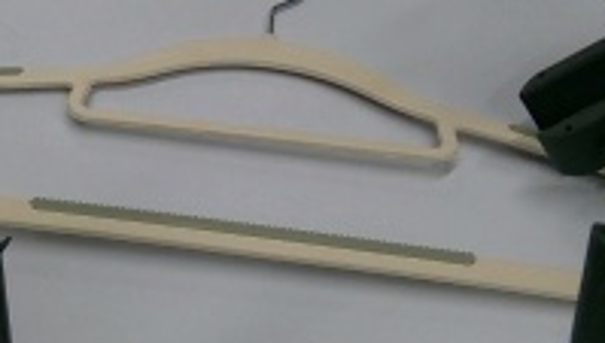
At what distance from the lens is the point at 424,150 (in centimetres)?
26.6

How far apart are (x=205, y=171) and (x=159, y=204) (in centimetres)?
2.4

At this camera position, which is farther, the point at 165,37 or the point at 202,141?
the point at 165,37

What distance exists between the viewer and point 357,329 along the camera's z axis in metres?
0.205

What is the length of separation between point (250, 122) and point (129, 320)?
0.105 meters

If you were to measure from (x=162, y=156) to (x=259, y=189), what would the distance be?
0.040 meters

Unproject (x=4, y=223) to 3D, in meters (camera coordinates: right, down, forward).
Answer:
(-0.098, 0.017, 0.206)

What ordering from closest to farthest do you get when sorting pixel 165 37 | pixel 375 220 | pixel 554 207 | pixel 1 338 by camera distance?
pixel 1 338, pixel 375 220, pixel 554 207, pixel 165 37

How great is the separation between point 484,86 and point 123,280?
0.191 m

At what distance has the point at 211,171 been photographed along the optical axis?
0.244 metres

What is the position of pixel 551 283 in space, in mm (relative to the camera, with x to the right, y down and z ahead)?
(81, 38, 227)

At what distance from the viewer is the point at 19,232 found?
0.682 feet

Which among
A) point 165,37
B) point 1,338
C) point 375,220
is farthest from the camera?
point 165,37

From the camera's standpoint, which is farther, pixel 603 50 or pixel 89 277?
pixel 603 50

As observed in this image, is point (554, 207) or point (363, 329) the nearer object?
point (363, 329)

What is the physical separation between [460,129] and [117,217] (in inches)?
5.69

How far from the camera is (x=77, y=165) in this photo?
23.5 cm

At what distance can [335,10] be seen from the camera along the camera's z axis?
34.3 centimetres

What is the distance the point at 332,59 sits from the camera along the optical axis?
0.304 meters

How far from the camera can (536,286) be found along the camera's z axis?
0.734 feet

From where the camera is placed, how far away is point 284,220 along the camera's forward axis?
0.762 feet

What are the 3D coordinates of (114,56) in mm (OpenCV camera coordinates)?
(-83, -51, 286)

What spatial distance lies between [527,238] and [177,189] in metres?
0.127
